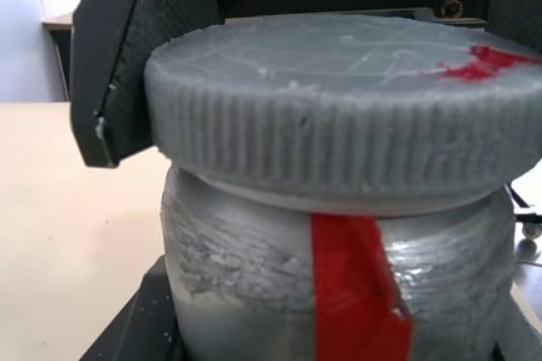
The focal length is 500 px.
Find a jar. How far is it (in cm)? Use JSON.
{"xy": [355, 354], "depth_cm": 5.6}
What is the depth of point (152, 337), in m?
0.066
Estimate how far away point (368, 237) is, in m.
0.054
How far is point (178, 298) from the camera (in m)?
0.064
